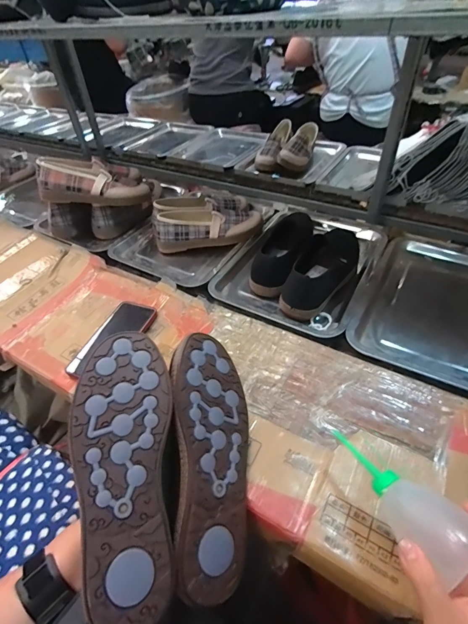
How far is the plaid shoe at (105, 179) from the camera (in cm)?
78.2
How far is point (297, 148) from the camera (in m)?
1.044
